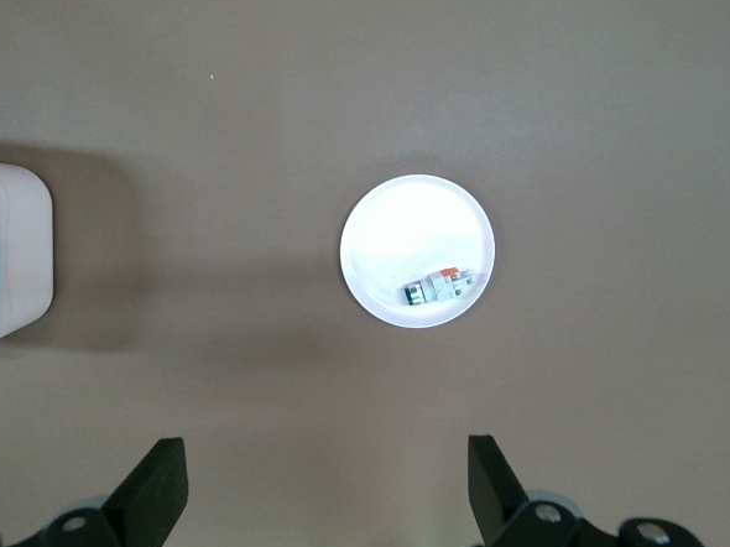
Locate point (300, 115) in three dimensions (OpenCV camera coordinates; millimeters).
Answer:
(-78, -188, 569)

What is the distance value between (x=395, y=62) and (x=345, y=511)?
58.4 centimetres

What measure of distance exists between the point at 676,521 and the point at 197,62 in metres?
0.86

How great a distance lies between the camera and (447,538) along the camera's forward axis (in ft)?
2.16

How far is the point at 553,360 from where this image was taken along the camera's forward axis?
0.61m

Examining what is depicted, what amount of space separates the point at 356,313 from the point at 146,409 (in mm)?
311

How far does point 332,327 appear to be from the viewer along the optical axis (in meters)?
0.61

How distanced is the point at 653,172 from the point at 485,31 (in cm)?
26.2

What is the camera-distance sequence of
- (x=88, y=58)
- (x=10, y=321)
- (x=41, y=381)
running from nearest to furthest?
(x=10, y=321)
(x=88, y=58)
(x=41, y=381)

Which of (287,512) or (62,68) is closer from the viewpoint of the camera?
(62,68)

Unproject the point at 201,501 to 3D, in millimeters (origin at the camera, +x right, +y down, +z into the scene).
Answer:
(-226, 314, 654)

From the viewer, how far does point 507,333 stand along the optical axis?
60.8cm

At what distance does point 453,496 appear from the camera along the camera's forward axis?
2.121 feet

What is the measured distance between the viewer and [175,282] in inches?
23.76

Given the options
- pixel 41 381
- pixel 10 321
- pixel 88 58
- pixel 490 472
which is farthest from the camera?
pixel 41 381

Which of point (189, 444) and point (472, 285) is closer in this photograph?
point (472, 285)

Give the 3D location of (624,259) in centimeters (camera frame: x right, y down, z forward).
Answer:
(32.0, -1.8, 59.1)

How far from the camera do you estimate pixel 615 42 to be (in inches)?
21.65

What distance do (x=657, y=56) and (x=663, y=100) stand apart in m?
0.05

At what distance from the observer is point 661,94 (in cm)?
55.9

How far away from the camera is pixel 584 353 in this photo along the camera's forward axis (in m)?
0.61

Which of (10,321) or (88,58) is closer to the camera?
(10,321)

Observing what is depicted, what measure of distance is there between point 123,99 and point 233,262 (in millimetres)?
236
